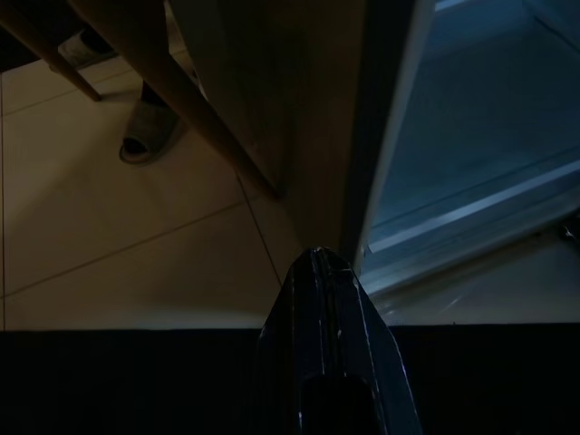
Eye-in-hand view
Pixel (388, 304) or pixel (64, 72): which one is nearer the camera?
Pixel (388, 304).
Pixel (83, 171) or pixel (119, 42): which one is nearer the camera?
Pixel (119, 42).
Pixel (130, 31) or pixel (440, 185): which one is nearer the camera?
Pixel (130, 31).
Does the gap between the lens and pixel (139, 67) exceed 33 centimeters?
Yes.
